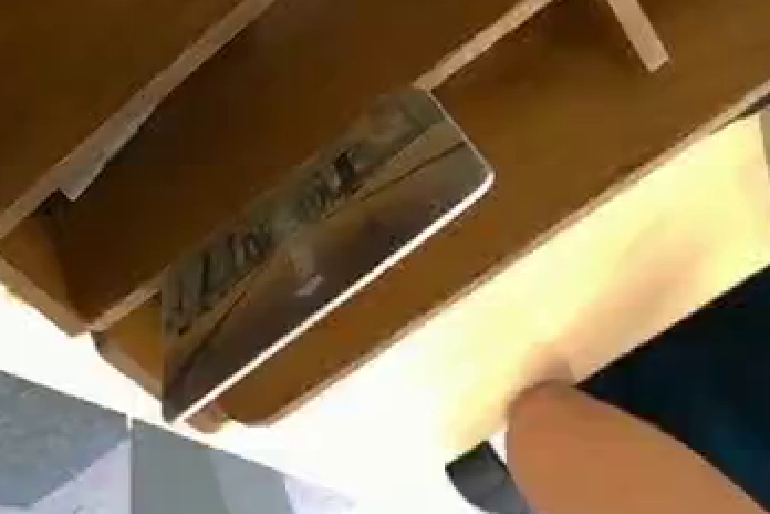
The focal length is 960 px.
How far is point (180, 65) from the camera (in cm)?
13.9
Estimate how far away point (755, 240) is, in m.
0.535
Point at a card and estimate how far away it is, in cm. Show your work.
Location: (324, 244)
Edge pixels: (164, 351), (459, 126)
Apparent span = sqrt((459 - 164)^2 + (351 - 126)^2) = 371 px
Real span ≈ 5.4 cm
Depth = focal length * real span / apparent span = 960 * 5.4 / 371 = 14.0 cm
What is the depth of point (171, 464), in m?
1.418
